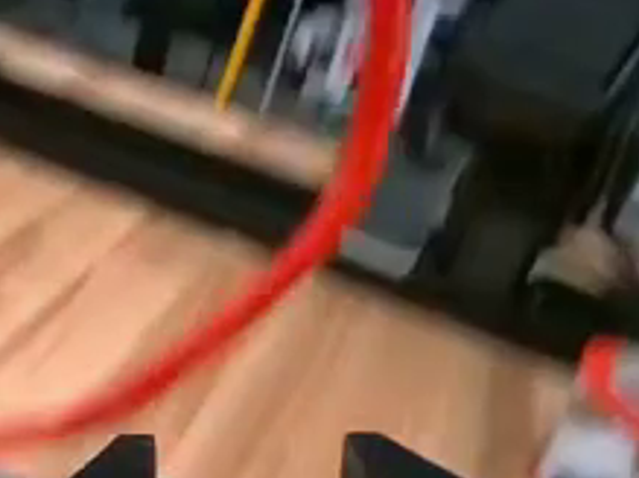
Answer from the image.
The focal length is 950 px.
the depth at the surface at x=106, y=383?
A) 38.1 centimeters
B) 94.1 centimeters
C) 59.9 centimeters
A) 38.1 centimeters
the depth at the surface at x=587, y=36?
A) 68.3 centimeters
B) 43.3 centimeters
B) 43.3 centimeters
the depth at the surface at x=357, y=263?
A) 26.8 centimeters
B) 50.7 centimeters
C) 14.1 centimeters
B) 50.7 centimeters
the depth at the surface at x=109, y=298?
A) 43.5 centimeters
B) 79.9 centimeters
A) 43.5 centimeters
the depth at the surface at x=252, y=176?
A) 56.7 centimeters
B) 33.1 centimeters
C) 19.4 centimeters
A) 56.7 centimeters
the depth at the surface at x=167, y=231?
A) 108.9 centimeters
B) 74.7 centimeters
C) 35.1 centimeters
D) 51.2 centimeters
D) 51.2 centimeters
